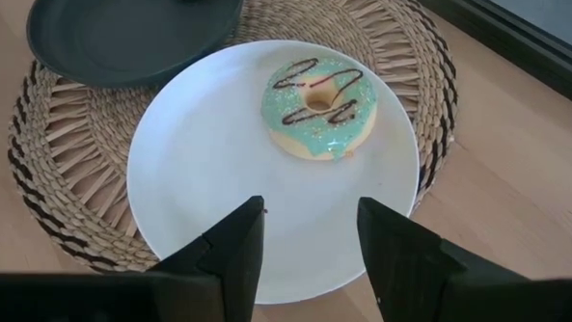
(1) Out of the black plate at [121, 35] and the white plate at [198, 165], which is closer in?
Options: the black plate | the white plate
Solution: the white plate
(2) So how far away from us is the green iced donut at [319, 105] in this picture?
Options: 22cm | 12cm
Solution: 22cm
(3) Can you measure the point at [234, 188] to the white plate at [198, 165]?
Options: 10cm | 3cm | 5cm | 7cm
Solution: 3cm
(4) does the point at [258, 228] exceed 5cm in distance from the camera
Options: Yes | No
Solution: Yes
(5) Looking at this photo, what's the depth of the point at [433, 98]?
Options: 25cm | 73cm | 43cm
Solution: 25cm
(6) How far is the point at [234, 188] from me, looking through this camera?
Options: 41cm | 6cm | 22cm | 12cm
Solution: 22cm
(7) I'd like the distance from the camera to the point at [365, 121].
Options: 21cm | 4cm | 46cm | 10cm
Solution: 21cm
(8) please estimate depth for the point at [302, 177]
Options: 22cm | 43cm
Solution: 22cm
